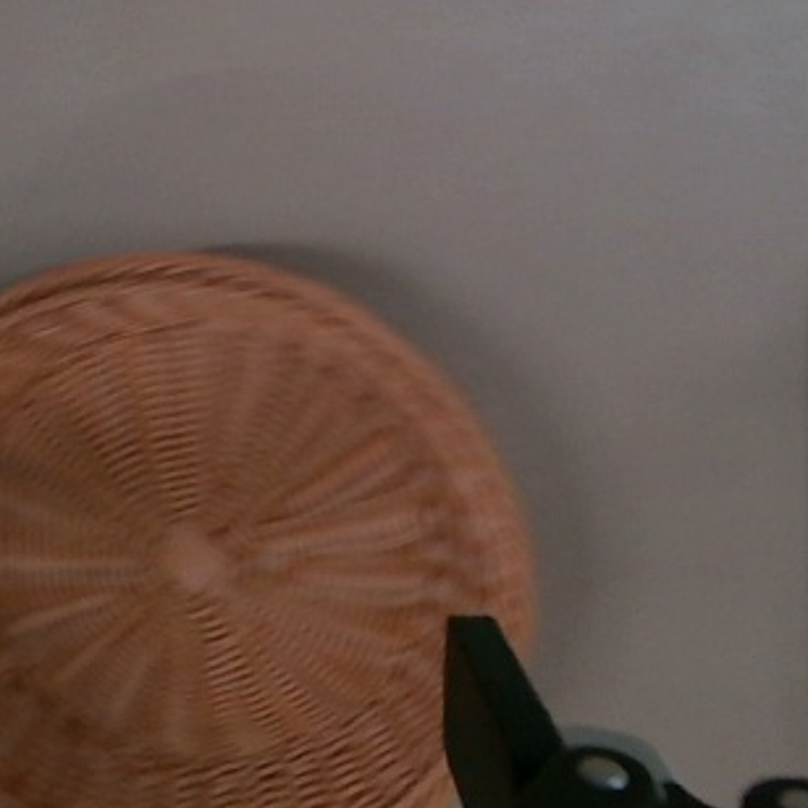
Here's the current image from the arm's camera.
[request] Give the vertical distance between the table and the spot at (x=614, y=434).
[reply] Its height is 0.0 centimetres.
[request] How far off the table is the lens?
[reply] The camera is at 44.1 centimetres.
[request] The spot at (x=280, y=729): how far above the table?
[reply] It's 1.6 centimetres up.
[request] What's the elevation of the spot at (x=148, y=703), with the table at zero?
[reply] Its height is 1.5 centimetres.
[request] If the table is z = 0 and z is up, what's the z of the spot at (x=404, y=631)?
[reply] It's 1.6 centimetres up.
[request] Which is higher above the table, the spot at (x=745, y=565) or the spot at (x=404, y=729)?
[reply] The spot at (x=404, y=729) is higher.
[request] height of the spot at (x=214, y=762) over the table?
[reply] It's 1.9 centimetres up.
